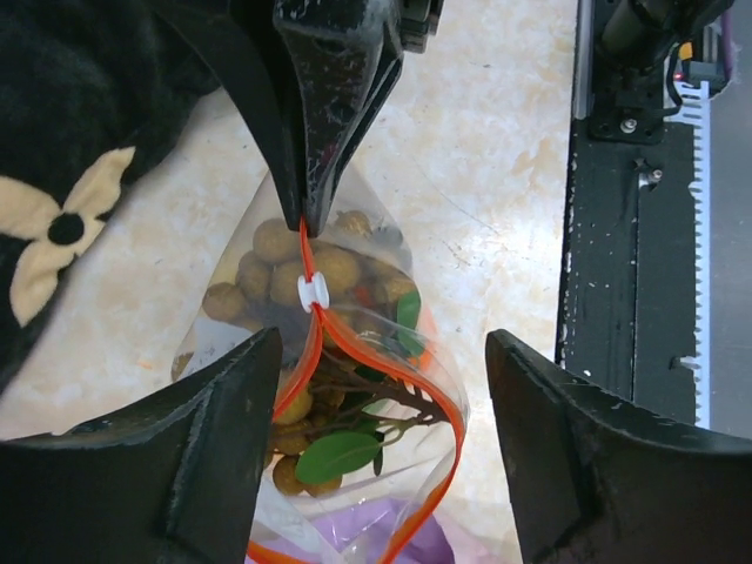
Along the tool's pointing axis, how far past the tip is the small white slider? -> About 3.1 centimeters
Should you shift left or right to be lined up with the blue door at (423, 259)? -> Not in the image
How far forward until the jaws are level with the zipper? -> About 4.9 centimeters
